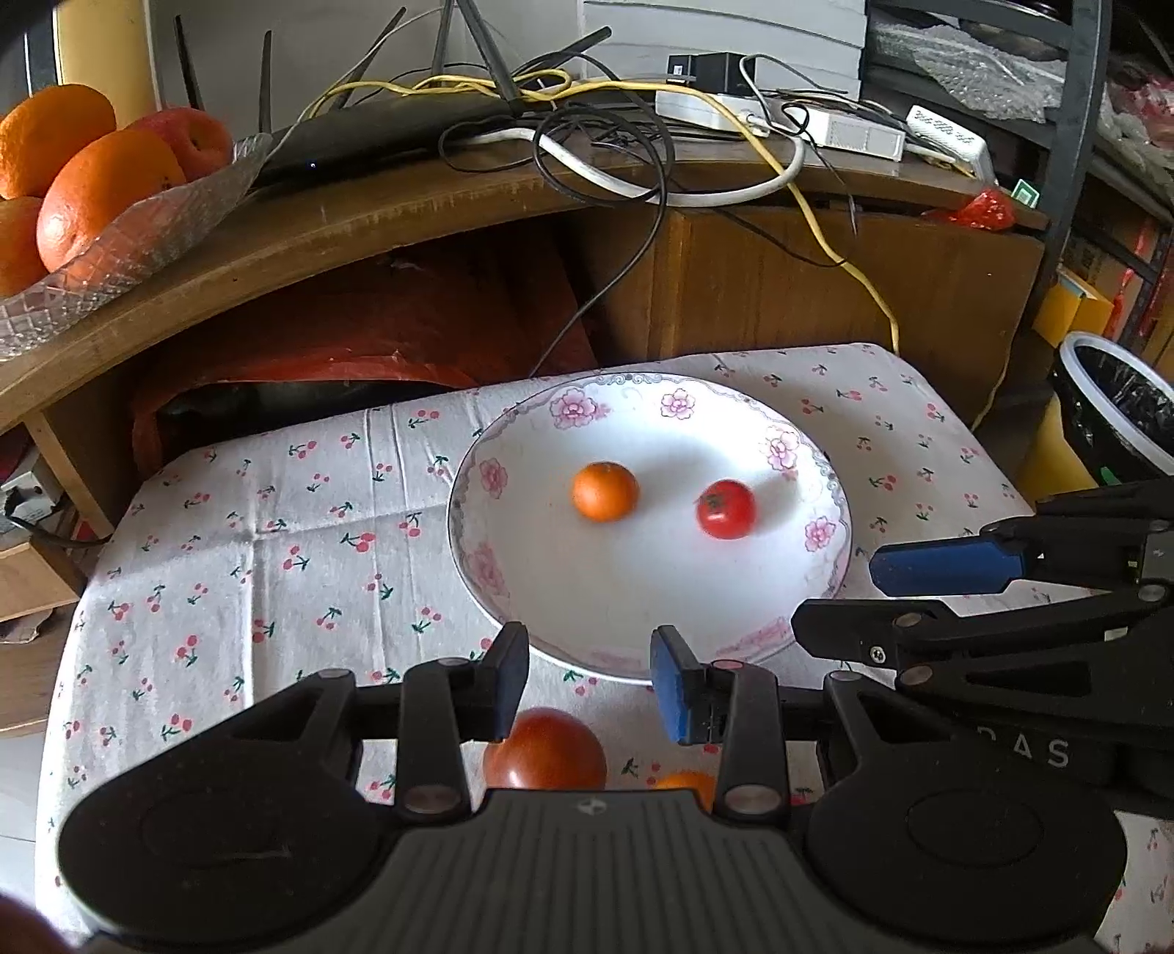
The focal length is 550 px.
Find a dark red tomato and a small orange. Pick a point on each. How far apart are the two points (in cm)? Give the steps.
Dark red tomato: at (727, 511), depth ≈ 24.8 cm
Small orange: at (605, 492), depth ≈ 25.2 cm
Offset in the image plane ≈ 5.7 cm
Depth offset = 25.2 - 24.8 = 0.4 cm
Total distance = sqrt(offset in the image plane^2 + depth offset^2) = sqrt(5.7^2 + 0.4^2) = 5.7 cm
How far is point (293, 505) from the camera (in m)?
0.277
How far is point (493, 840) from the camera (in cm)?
5.1
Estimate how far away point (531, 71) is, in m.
0.347
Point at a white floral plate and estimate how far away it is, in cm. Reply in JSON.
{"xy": [588, 588], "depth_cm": 24.1}
